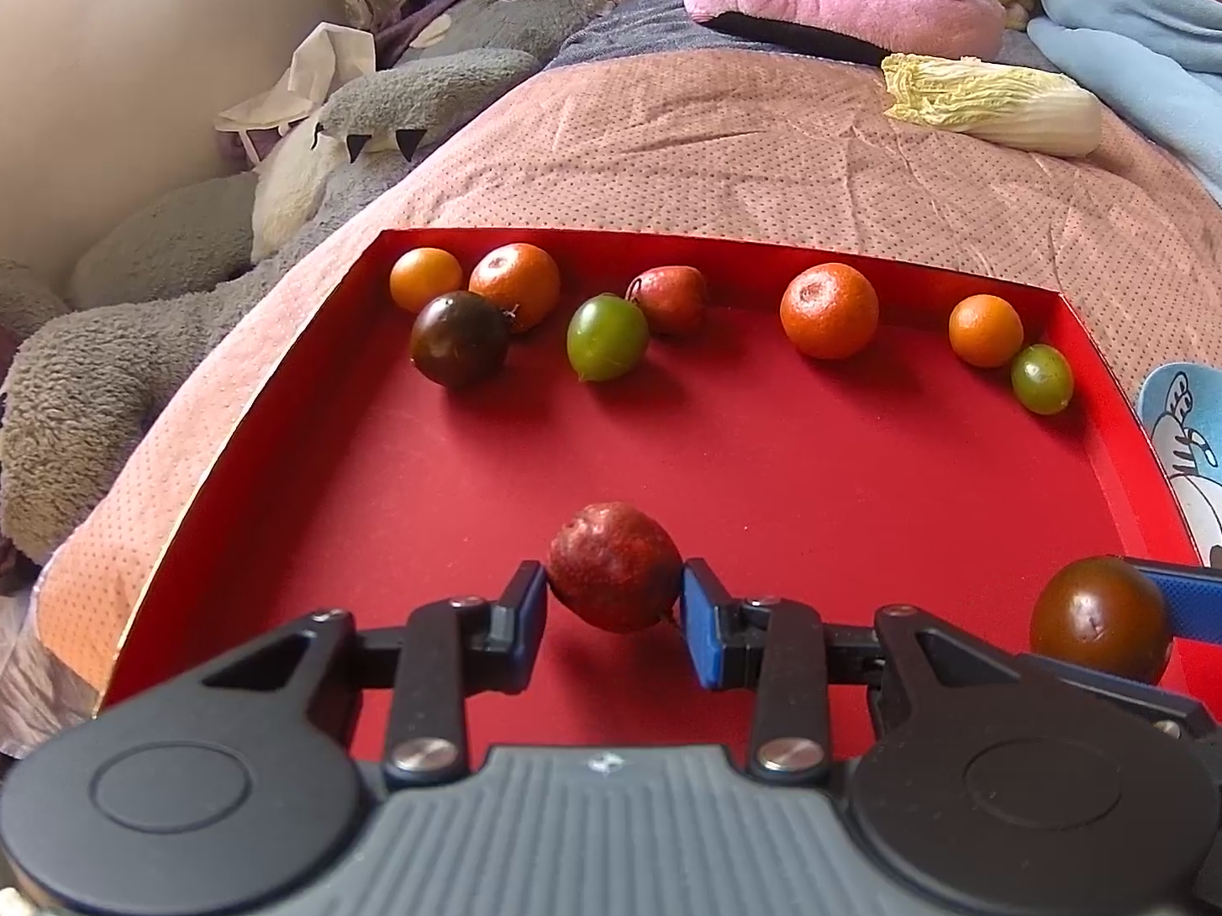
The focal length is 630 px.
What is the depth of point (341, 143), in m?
0.754
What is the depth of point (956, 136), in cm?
41.1
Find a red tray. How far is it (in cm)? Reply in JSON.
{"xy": [895, 472], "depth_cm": 21.4}
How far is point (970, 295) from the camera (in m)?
0.253
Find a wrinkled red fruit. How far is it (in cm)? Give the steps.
Pixel: (615, 567)
Endpoints: (562, 528), (672, 610)
Span in the image = √((672 − 562)² + (610 − 528)²) = 137 px
Real span ≈ 3.4 cm
Distance = focal length × real span / span in the image = 630 × 3.4 / 137 = 15.6 cm
